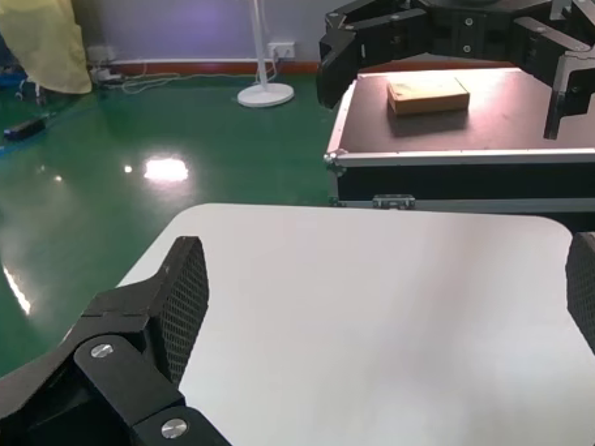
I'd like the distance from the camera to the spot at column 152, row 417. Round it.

0.1 metres

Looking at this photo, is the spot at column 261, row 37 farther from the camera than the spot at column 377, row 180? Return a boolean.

True

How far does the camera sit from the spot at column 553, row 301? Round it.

0.6 metres

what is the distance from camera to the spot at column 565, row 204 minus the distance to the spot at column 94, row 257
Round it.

-0.7 metres

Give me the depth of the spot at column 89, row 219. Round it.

2.6 metres

